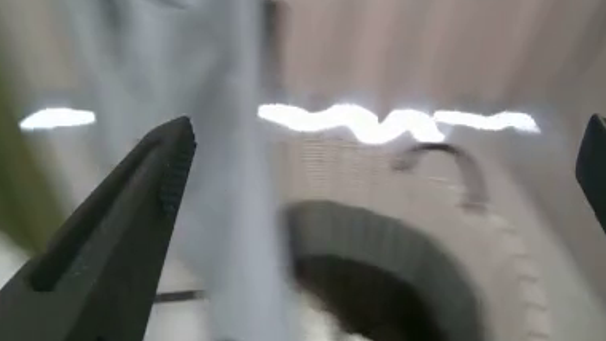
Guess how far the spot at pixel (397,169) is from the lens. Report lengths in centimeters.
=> It's about 87.6 cm away.
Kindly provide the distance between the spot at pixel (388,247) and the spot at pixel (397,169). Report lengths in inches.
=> About 8.4 in.
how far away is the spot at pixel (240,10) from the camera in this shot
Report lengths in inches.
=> Estimated at 15.7 in.
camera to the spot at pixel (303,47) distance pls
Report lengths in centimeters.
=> The spot at pixel (303,47) sits about 141.3 cm away.
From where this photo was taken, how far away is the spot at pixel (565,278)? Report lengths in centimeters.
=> The depth is 136.9 cm.
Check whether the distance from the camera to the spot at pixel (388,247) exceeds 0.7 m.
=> yep
